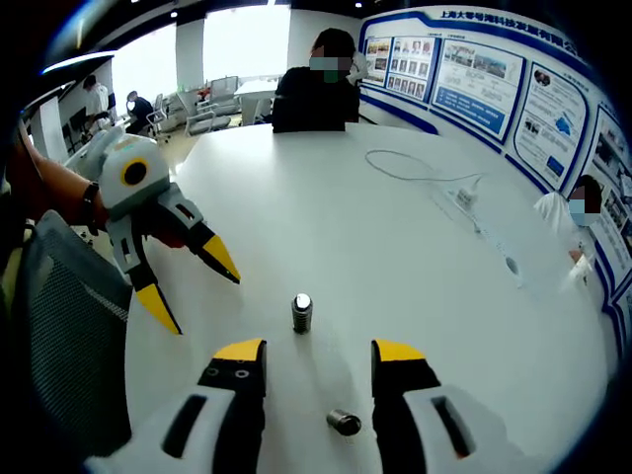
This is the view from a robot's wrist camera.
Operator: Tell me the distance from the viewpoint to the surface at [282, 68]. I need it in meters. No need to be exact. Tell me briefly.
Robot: Maybe 2.84 meters.
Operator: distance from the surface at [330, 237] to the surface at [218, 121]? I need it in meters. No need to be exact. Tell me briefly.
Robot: Roughly 2.29 meters.
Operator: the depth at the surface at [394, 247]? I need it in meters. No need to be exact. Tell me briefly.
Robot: 0.27 meters, roughly.
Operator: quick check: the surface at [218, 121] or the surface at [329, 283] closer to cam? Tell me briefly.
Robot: Pretty sure it's the surface at [329, 283].
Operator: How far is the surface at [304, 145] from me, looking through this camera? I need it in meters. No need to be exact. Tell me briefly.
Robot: I'd say 0.48 meters.
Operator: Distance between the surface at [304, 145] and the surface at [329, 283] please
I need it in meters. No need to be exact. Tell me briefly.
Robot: Looks like 0.39 meters.
